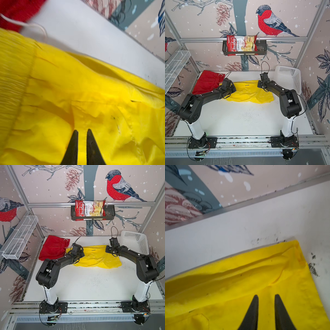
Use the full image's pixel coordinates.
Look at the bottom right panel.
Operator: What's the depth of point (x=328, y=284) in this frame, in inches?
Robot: 6.3
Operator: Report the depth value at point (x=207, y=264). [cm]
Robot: 28.2
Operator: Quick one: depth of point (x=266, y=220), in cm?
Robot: 25.8
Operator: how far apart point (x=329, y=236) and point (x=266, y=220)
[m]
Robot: 0.163
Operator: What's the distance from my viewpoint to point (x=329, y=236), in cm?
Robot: 17.9
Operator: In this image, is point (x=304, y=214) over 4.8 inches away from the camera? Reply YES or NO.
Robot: YES
